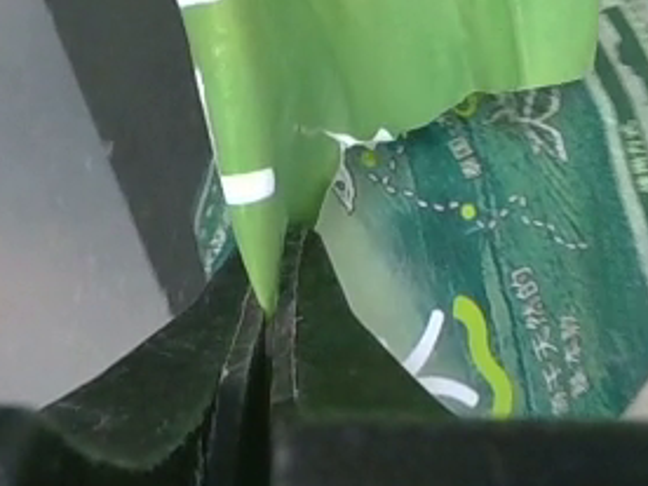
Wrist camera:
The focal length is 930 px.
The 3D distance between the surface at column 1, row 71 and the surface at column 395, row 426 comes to 12.9 inches.
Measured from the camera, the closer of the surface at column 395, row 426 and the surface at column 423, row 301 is the surface at column 395, row 426.
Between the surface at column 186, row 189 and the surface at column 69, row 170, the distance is 1.8 inches.
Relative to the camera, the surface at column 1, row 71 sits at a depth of 13.0 inches.
